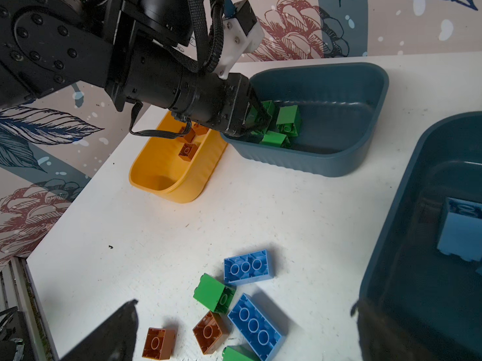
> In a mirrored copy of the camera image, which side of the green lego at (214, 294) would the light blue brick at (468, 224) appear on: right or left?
left
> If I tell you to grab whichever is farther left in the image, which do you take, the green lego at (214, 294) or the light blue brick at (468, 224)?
the green lego
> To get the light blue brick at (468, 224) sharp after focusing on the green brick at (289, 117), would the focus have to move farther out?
no
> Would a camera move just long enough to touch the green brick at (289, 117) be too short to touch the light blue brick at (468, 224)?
no
